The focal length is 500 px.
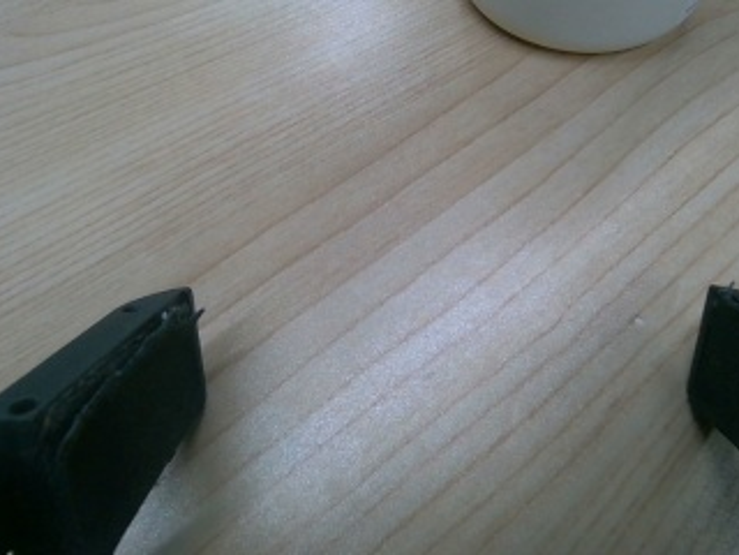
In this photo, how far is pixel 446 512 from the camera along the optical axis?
0.308 feet

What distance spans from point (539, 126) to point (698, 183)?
42mm

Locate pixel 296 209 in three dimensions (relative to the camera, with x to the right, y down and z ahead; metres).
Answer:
(-0.017, -0.016, 0.122)

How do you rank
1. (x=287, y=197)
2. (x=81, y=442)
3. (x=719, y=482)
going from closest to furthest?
(x=81, y=442)
(x=719, y=482)
(x=287, y=197)

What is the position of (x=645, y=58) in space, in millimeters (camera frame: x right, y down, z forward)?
(79, -63, 139)

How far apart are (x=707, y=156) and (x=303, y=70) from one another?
110mm

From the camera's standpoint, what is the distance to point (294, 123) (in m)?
0.132

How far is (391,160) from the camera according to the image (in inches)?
5.00

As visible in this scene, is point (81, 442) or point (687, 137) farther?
point (687, 137)

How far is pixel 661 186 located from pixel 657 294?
30mm

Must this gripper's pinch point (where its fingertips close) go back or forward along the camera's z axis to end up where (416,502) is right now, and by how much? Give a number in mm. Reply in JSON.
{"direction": "back", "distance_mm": 18}

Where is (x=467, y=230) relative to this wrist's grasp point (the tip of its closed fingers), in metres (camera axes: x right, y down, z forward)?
(0.008, -0.019, 0.006)

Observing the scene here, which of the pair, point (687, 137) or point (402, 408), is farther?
point (687, 137)

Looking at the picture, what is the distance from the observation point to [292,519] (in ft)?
0.310

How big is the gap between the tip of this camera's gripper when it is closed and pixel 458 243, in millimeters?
17

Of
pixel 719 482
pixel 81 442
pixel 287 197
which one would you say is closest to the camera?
pixel 81 442

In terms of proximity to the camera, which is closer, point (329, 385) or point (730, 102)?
point (329, 385)

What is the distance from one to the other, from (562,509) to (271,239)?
8.4 centimetres

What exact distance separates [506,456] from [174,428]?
61 mm

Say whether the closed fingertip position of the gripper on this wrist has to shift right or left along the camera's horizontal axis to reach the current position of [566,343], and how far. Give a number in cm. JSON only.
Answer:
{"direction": "right", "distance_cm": 2.8}

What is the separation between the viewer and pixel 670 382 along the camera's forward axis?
0.102 meters

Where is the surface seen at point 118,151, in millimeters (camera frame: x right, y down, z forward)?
(-63, -32, 129)

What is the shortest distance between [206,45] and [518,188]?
0.097 metres

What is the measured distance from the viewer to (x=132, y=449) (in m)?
0.068

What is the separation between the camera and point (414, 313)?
0.110 meters

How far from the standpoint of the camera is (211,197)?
123 mm

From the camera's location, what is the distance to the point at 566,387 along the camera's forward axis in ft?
0.337
